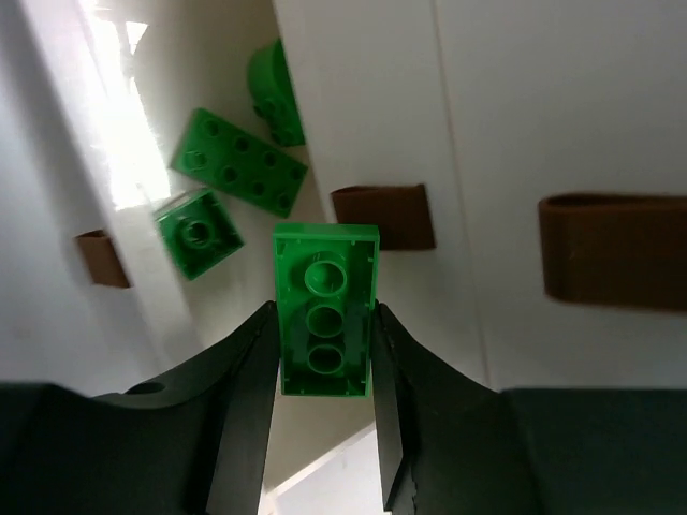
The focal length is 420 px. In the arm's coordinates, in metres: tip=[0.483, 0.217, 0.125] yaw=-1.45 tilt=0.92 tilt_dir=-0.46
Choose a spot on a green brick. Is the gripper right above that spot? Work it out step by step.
Green brick: pixel (196, 227)
Where the gripper would land: (326, 310)
Error right in the picture ≈ -0.021 m
Error up in the picture ≈ 0.025 m
Picture right, in the arm's axes = (cos(yaw), sin(yaw)) = (cos(-1.45), sin(-1.45)) = (0.121, -0.993)
Picture up, in the arm's axes = (-sin(yaw), cos(yaw)) = (0.993, 0.121)
Move = error right · picture right + error up · picture up = -0.021 · (0.121, -0.993) + 0.025 · (0.993, 0.121) = (0.022, 0.024) m
New position = tip + move = (0.483, 0.217) + (0.022, 0.024) = (0.505, 0.241) m
Length of the move = √(0.022² + 0.024²) = 0.033 m
Lined up (within 0.02 m)? 0.033 ≥ 0.02, so no
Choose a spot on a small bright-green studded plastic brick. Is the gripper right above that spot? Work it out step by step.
Small bright-green studded plastic brick: pixel (325, 263)
Where the gripper would land: (326, 310)
Error right in the picture ≈ -0.009 m
Error up in the picture ≈ 0.019 m
Picture right, in the arm's axes = (cos(yaw), sin(yaw)) = (cos(-1.45), sin(-1.45)) = (0.121, -0.993)
Picture up, in the arm's axes = (-sin(yaw), cos(yaw)) = (0.993, 0.121)
Move = error right · picture right + error up · picture up = -0.009 · (0.121, -0.993) + 0.019 · (0.993, 0.121) = (0.018, 0.011) m
New position = tip + move = (0.483, 0.217) + (0.018, 0.011) = (0.501, 0.228) m
Length of the move = √(0.018² + 0.011²) = 0.021 m
Lined up (within 0.02 m)? 0.021 ≥ 0.02, so no
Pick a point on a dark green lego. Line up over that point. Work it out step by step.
Dark green lego: pixel (271, 86)
Where the gripper would land: (326, 310)
Error right in the picture ≈ 0.012 m (measured in the arm's xy plane; from this camera angle, the point appears left of the landing spot)
Error up in the picture ≈ 0.090 m
Picture right, in the arm's axes = (cos(yaw), sin(yaw)) = (cos(-1.45), sin(-1.45)) = (0.121, -0.993)
Picture up, in the arm's axes = (-sin(yaw), cos(yaw)) = (0.993, 0.121)
Move = error right · picture right + error up · picture up = 0.012 · (0.121, -0.993) + 0.090 · (0.993, 0.121) = (0.091, -0.001) m
New position = tip + move = (0.483, 0.217) + (0.091, -0.001) = (0.574, 0.216) m
Length of the move = √(0.091² + (-0.001)²) = 0.091 m
Lined up already (within 0.02 m)? 0.091 ≥ 0.02, so no
